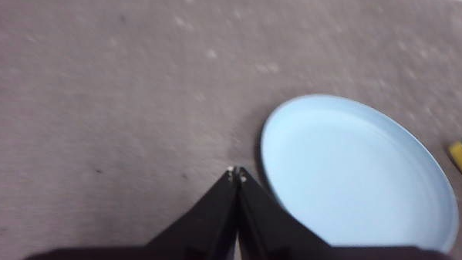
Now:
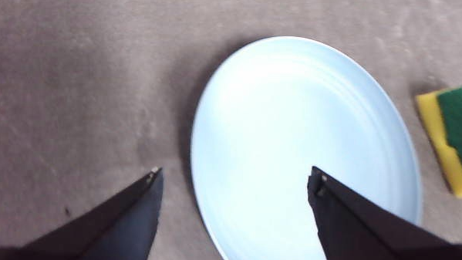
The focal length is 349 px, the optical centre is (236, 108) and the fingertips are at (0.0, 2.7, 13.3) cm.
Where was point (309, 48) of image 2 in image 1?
[341, 104]
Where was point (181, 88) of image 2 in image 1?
[256, 124]
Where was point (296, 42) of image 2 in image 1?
[332, 100]
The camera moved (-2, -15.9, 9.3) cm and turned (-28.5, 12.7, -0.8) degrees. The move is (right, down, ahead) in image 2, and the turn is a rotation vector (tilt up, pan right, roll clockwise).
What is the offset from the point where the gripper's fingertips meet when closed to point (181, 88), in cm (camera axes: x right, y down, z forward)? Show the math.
Same point in image 1: (256, 124)
Lens distortion: small
Without the rotation = (256, 124) rotated by (28.5, -12.7, 0.8) degrees = (175, -63)
Disparity in y = -63 - 88 = -151 px
Pixels from centre = -63 - 108 = -171 px
Depth = (focal length · move down - pixels from centre · move ahead) / disparity = (349 · (-15.9) - (-171) · 9.3) / (-151) = (-5549.1 - (-1590.3)) / (-151) = -3958.8 / (-151) = 26.2 cm
Right of the camera = (x - centre x) · depth / focal length = (181 - 236) · 26.2 / 349 = -4.1 cm
Down from the camera = (y - centre y) · depth / focal length = (88 - 108) · 26.2 / 349 = -1.5 cm
Offset = (right, down, depth) - fingertips = (-4.1, -1.5, 26.2) - (0.0, 2.7, 13.3) = (-4.1, -4.2, 12.9) cm
Between the fingers? no
